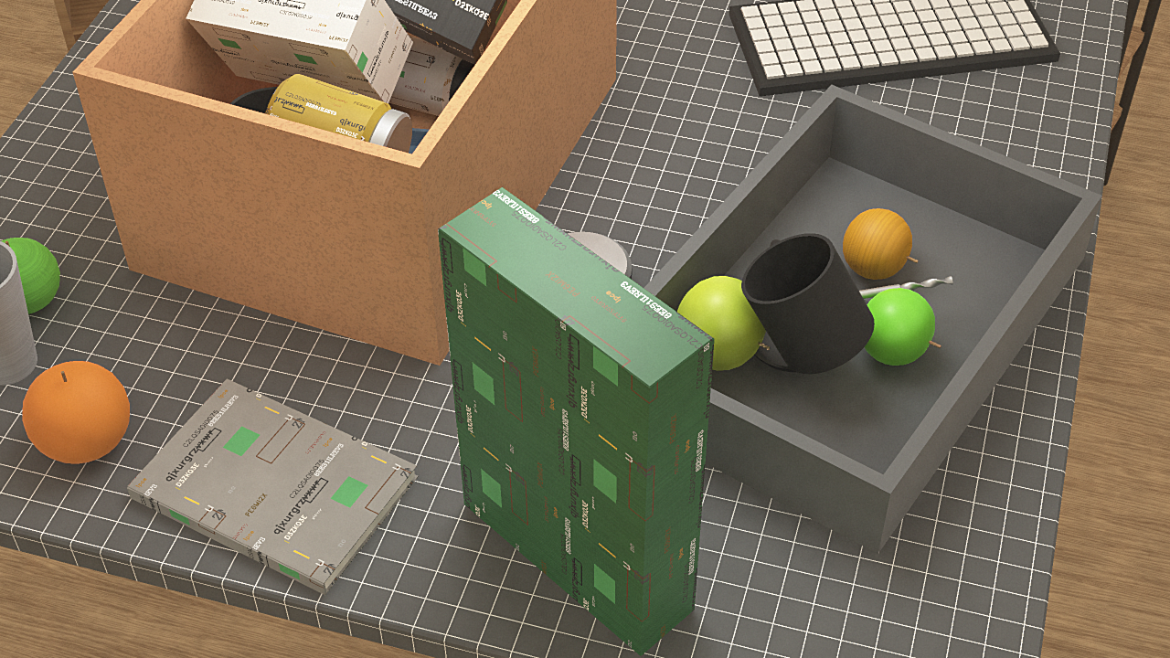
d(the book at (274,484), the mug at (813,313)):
43cm
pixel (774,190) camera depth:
151cm
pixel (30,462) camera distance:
136cm
